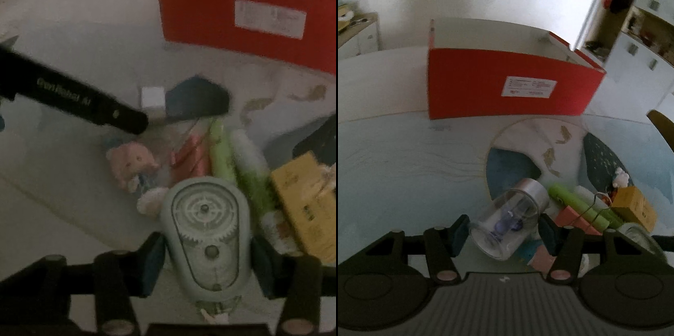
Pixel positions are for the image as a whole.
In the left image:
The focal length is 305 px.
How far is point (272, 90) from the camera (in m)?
0.303
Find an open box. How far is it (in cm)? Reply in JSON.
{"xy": [277, 24], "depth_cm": 29.6}
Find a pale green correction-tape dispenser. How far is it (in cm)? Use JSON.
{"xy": [208, 241], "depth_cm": 14.5}
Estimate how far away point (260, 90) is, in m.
0.303
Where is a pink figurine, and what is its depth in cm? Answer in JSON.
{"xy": [132, 165], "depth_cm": 21.3}
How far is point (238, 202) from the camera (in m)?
0.155
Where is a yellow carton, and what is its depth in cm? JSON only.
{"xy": [314, 213], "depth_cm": 17.2}
